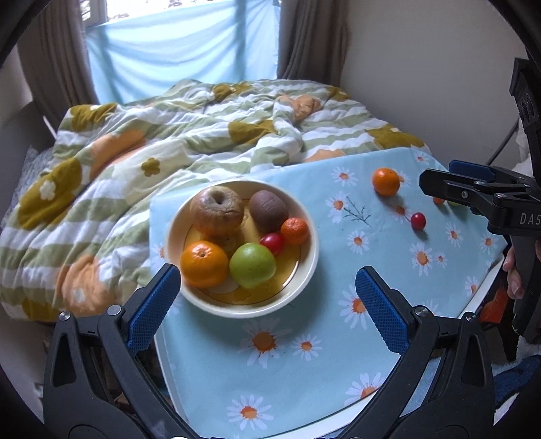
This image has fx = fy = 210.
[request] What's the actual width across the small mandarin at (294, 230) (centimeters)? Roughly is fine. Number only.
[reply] 4
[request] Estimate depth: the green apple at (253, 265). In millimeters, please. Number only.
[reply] 215
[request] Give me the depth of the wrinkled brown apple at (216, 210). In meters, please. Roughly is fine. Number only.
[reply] 0.24
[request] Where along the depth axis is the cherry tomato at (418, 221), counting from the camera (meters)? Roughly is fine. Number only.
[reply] 0.30
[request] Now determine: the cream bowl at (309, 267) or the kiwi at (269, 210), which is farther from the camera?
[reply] kiwi
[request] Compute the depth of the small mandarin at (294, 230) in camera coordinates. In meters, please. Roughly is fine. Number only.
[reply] 0.26
